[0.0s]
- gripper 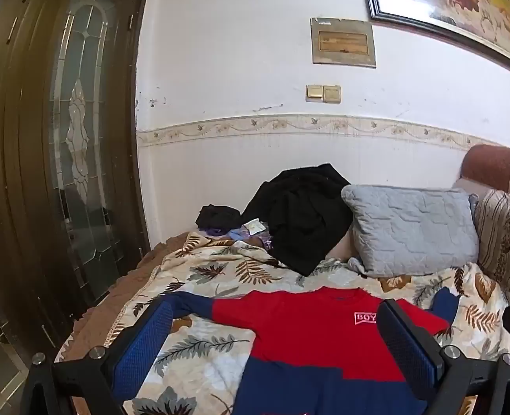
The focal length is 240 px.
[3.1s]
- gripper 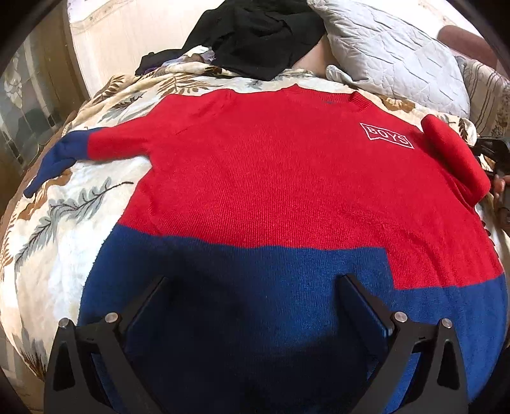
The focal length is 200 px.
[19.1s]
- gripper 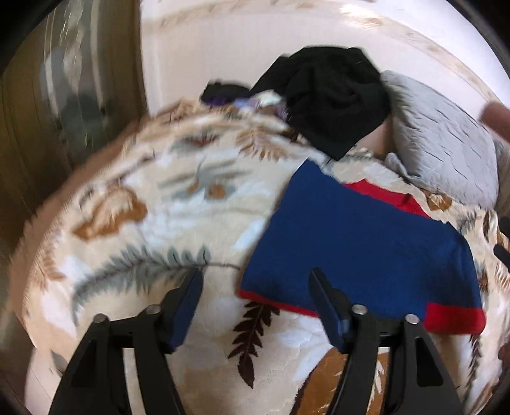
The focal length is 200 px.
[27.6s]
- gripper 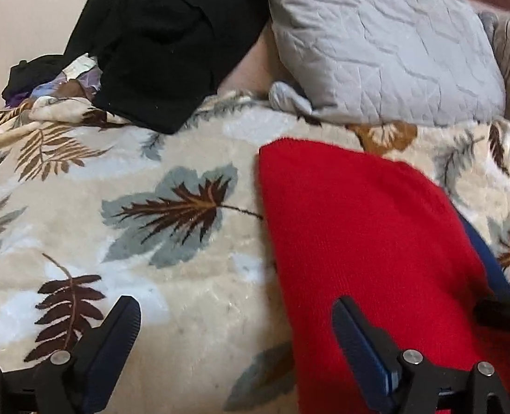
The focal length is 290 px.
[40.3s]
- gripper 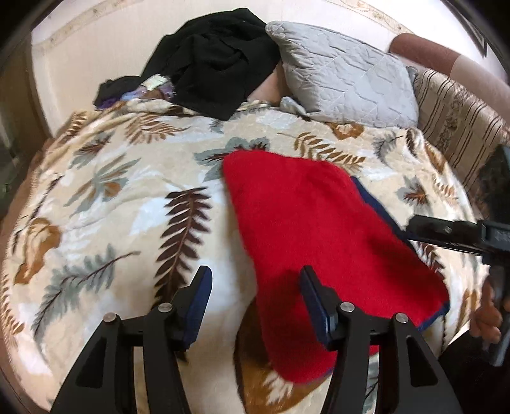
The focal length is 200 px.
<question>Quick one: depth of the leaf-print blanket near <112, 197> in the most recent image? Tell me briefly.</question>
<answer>23.6 centimetres.</answer>
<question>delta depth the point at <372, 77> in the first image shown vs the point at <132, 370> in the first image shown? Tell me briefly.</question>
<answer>About 90.9 centimetres.</answer>
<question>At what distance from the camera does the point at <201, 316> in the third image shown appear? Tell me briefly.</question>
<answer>Depth: 16.6 centimetres.</answer>
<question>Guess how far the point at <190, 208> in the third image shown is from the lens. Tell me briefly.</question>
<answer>Approximately 27.2 centimetres.</answer>
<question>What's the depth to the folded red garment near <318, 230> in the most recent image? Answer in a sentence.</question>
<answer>I'd estimate 17.7 centimetres.</answer>
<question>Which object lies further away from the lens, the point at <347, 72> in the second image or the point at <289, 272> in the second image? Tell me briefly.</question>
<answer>The point at <347, 72> in the second image, I'd say.</answer>
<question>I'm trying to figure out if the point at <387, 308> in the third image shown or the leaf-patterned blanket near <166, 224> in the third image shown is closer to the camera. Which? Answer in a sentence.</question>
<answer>The point at <387, 308> in the third image shown is the nearer one.</answer>
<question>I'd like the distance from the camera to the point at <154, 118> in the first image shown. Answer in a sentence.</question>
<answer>I'd say 127.6 centimetres.</answer>
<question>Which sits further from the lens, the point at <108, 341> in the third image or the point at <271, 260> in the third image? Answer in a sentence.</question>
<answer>The point at <271, 260> in the third image is farther.</answer>
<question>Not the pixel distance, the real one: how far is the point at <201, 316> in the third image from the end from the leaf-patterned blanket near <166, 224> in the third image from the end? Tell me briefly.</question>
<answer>14.0 centimetres or so.</answer>
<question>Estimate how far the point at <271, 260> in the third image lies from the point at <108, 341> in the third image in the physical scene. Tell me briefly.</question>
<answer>Around 15.5 centimetres.</answer>
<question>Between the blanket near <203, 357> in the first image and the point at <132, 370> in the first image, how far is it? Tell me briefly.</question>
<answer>Just about 45.5 centimetres.</answer>
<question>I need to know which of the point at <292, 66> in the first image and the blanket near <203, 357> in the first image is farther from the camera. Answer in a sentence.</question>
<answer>It's the point at <292, 66> in the first image.</answer>
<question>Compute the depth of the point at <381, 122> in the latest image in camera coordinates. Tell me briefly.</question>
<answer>45.5 centimetres.</answer>
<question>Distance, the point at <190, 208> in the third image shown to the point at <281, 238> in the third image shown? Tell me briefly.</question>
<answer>Best guess: 14.3 centimetres.</answer>
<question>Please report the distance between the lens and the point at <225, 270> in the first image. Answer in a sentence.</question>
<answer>Its depth is about 79.6 centimetres.</answer>
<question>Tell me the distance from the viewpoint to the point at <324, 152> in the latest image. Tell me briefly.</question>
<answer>Looks like 36.4 centimetres.</answer>
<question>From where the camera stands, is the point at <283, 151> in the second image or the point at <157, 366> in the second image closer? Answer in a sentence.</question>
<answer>That would be the point at <157, 366> in the second image.</answer>
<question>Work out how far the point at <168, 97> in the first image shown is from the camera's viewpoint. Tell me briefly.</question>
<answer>122.9 centimetres, roughly.</answer>
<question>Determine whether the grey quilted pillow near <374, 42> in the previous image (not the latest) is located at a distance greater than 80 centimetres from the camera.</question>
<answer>No.</answer>
